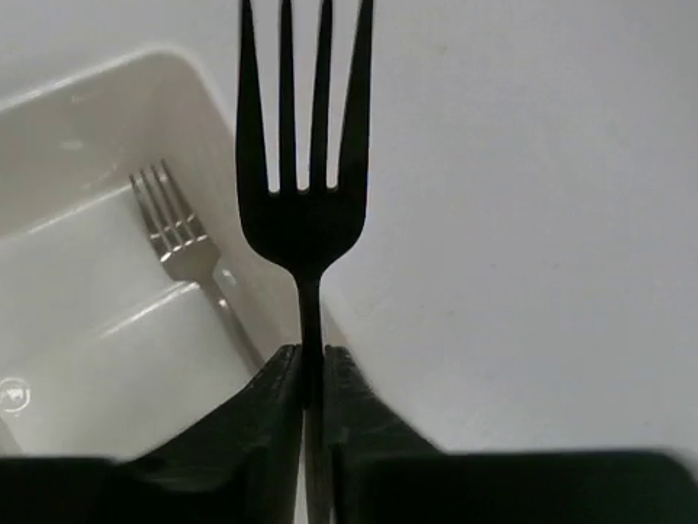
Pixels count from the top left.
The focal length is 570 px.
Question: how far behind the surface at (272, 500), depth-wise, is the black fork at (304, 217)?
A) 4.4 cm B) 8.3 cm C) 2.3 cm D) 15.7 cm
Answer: C)

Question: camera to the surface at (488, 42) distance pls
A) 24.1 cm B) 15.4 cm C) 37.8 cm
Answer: C)

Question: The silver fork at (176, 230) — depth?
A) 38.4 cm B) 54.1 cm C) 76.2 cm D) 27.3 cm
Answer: D)

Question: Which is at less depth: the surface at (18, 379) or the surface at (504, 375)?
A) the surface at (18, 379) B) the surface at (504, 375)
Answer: A)

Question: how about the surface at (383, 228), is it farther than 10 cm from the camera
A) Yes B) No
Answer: A)

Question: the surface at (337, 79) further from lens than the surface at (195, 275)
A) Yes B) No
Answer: A)

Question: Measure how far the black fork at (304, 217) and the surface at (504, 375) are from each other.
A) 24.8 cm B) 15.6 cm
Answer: A)

